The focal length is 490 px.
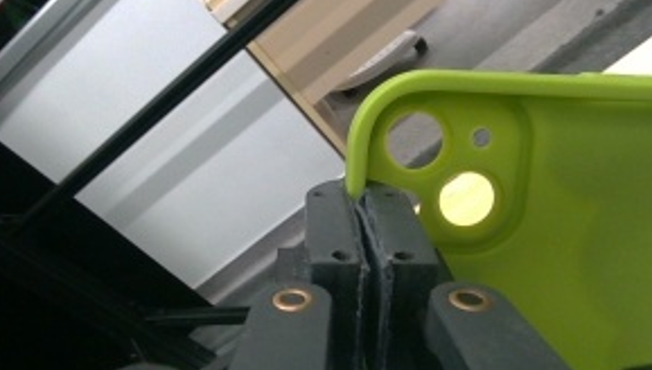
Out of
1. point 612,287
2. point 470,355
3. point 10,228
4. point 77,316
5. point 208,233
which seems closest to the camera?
point 470,355

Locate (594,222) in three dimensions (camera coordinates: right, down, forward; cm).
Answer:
(5.3, 0.7, 9.8)

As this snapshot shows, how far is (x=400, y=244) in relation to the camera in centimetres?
7.9

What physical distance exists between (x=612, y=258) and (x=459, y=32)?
1972 mm

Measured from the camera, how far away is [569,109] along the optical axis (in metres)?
0.09

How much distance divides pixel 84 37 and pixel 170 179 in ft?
1.50

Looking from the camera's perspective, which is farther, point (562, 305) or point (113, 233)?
point (113, 233)

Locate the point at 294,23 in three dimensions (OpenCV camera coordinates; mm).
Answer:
(-88, -442, 1340)

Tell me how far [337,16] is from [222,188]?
61.2 cm

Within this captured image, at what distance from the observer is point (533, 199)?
9.7 cm

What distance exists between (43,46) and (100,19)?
0.508ft

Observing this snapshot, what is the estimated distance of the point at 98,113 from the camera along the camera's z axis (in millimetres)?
1297

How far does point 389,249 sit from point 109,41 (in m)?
1.32

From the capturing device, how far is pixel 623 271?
3.97 inches

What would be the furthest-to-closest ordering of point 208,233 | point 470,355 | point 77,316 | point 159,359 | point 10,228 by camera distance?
point 208,233, point 159,359, point 77,316, point 10,228, point 470,355

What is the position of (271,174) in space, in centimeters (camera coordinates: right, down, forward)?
(-17.1, -3.1, 152.7)

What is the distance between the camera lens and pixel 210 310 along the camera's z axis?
4.426ft

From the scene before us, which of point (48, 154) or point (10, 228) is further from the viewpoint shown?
point (48, 154)

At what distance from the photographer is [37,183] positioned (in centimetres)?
114.0

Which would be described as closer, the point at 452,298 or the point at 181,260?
the point at 452,298

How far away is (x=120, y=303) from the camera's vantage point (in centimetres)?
129.6

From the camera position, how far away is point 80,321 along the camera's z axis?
1.26 m

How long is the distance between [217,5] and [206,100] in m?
0.26
